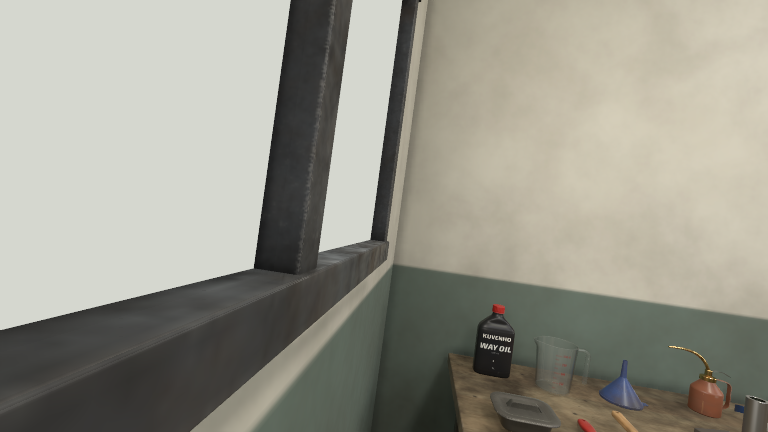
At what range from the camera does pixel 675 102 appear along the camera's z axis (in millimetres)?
1243

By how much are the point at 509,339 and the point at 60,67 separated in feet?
4.025

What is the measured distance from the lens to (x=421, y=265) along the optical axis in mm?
1331

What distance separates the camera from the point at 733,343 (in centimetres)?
119.9

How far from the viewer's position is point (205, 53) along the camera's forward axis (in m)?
0.138

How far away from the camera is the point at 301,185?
200 millimetres

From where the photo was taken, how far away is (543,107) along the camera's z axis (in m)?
1.296

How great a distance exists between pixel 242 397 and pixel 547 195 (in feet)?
4.204

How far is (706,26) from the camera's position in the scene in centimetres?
123.9

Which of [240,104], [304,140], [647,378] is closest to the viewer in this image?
[240,104]

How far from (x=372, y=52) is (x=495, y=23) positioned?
1.116 m

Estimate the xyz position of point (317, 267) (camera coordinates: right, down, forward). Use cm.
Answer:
(-4.5, 3.5, 23.6)

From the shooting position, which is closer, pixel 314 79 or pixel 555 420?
pixel 314 79

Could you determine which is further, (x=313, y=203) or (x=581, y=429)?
(x=581, y=429)

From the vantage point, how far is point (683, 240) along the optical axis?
122.7 cm

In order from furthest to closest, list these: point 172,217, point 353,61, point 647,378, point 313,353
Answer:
point 647,378 → point 313,353 → point 353,61 → point 172,217

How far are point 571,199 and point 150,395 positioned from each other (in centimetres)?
140.6

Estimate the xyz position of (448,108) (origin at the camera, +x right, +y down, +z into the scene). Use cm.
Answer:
(24.8, -41.3, 133.7)

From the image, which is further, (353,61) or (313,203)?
(353,61)

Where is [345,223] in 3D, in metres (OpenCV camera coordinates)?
(-0.046, 0.009, 0.420)

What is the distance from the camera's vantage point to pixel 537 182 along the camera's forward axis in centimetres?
129.0

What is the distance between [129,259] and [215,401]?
56mm

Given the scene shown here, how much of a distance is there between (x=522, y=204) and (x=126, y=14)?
1.330 meters
